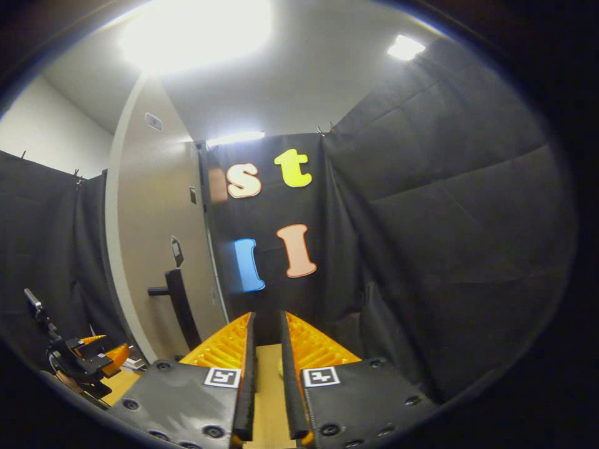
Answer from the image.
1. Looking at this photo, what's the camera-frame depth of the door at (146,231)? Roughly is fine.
About 15 cm from the camera.
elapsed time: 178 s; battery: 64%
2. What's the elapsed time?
178 s
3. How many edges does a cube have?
12 edges
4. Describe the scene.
A wide-angle view looks past a gripper with orange and black fingers toward a space hung with black curtains. Colorful letter shapes are fixed to the dark backdrop, and a tall pale panel with a dark handle stands on the left. Bright lights shine from the ceiling, and part of another orange and black device is visible at the lower left.
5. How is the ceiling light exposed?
Overexposed, glaring white
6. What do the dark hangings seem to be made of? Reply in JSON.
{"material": "fabric"}
